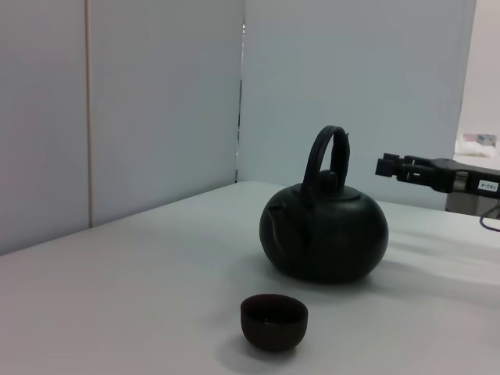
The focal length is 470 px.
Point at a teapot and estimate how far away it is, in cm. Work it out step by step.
Location: (325, 230)
Edge pixels: (260, 240), (362, 193)
Span in the image = √((362 − 260)² + (240 − 193)²) = 112 px
Actual span ≈ 11.6 cm
Depth = focal length × actual span / span in the image = 470 × 11.6 / 112 = 48.7 cm
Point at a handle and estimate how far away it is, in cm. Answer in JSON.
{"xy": [315, 156], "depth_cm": 46.1}
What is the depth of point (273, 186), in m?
0.959
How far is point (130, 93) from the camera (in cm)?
66.5
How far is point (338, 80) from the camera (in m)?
0.881
